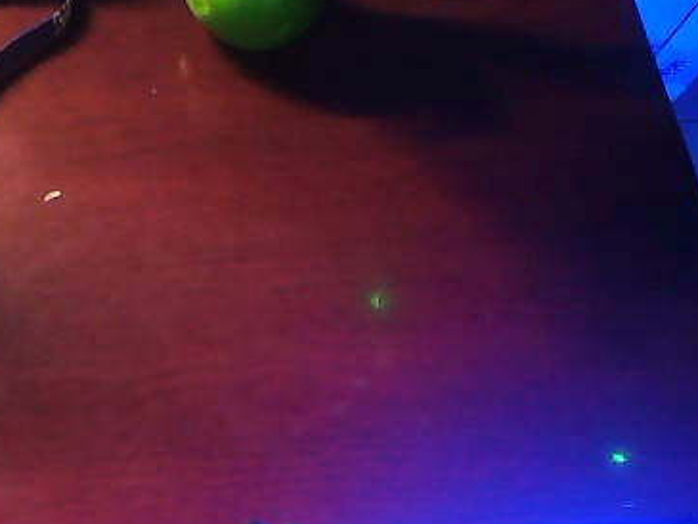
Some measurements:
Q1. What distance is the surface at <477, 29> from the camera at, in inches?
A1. 21.3

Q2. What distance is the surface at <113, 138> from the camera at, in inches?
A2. 17.9

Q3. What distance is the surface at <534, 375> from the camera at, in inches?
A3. 17.9

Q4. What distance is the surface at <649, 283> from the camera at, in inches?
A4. 19.4

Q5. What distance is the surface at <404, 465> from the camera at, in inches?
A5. 16.7

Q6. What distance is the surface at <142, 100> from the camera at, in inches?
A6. 18.4

